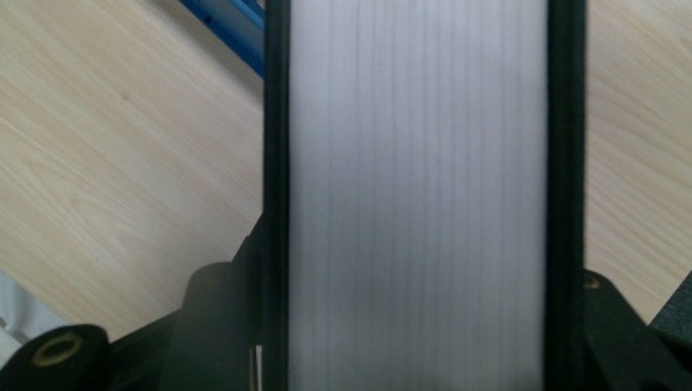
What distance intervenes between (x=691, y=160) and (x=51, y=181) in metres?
0.457

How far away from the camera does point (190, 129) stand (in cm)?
25.0

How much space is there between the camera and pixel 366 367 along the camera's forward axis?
0.196 ft

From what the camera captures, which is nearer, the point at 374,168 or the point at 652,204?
the point at 374,168

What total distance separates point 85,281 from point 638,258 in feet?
1.300

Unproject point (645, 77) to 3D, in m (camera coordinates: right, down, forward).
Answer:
(0.216, -0.085, 0.253)

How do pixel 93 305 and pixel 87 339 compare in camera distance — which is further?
pixel 93 305

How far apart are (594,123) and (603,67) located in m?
0.040

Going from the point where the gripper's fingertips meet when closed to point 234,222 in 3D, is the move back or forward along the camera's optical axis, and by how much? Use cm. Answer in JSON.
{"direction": "forward", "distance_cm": 13.9}

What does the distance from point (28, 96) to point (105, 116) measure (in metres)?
0.055

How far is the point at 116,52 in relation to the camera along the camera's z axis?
24.9 cm

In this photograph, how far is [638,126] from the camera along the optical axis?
0.831ft

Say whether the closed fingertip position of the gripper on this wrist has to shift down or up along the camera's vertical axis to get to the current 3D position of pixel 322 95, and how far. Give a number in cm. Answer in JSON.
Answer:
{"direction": "up", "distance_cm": 2.3}

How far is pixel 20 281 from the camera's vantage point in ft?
0.817

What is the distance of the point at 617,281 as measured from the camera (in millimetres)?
254

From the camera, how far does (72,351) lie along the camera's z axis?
0.059 meters

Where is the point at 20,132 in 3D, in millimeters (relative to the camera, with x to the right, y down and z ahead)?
(-230, -44, 249)

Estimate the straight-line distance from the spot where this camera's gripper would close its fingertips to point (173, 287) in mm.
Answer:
199

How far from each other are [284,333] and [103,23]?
0.287 metres

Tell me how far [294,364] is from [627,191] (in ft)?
0.945

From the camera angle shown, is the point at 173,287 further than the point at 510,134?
Yes

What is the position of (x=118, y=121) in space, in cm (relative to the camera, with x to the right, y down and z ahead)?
(-16.1, -5.2, 25.0)

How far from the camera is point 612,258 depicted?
25.3 centimetres

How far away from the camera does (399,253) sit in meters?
0.059

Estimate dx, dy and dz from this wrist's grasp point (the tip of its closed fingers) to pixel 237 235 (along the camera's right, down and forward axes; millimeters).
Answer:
(-85, 22, 139)
